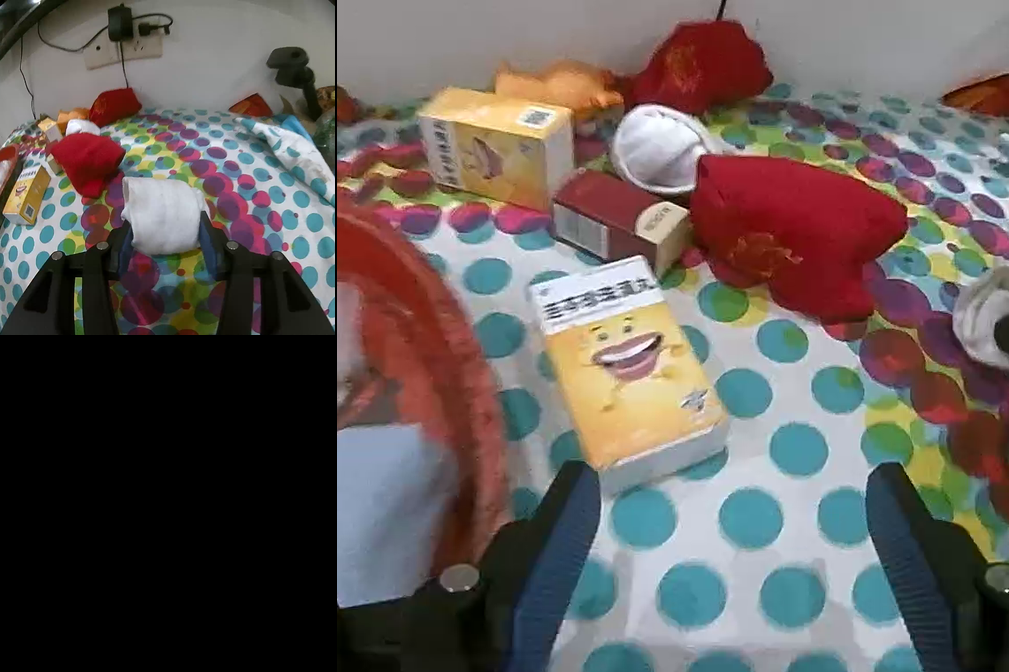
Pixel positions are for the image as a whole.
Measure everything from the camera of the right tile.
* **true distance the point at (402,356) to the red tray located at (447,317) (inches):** 1.9
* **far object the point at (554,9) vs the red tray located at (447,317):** point at (554,9)
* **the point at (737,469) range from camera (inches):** 8.0
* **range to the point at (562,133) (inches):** 10.1
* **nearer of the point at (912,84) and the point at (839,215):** point at (839,215)
